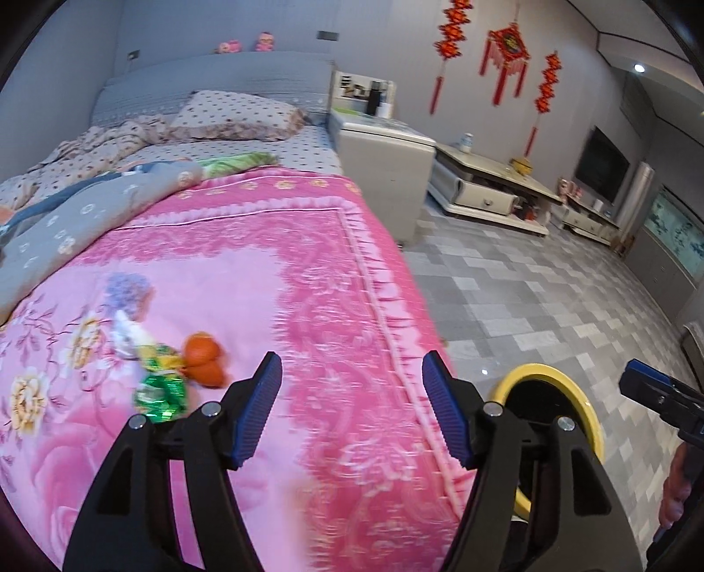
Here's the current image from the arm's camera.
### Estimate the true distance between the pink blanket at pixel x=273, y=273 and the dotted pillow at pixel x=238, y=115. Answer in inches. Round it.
That's roughly 53 inches.

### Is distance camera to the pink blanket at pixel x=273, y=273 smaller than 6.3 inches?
no

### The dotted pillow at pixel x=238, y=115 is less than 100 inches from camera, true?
yes

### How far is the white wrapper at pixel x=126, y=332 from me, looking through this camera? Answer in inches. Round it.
I'd estimate 9 inches.

